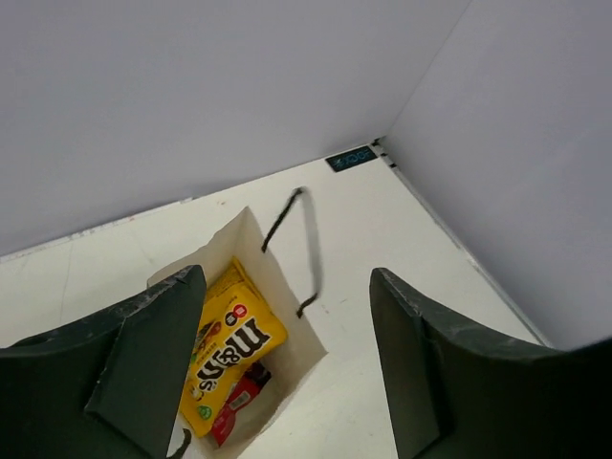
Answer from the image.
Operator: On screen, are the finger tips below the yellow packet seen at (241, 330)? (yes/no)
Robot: no
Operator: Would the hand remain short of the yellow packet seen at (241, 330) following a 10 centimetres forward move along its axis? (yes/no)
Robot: no
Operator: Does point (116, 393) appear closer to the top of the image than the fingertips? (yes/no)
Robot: no
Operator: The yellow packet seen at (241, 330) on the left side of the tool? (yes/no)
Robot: yes
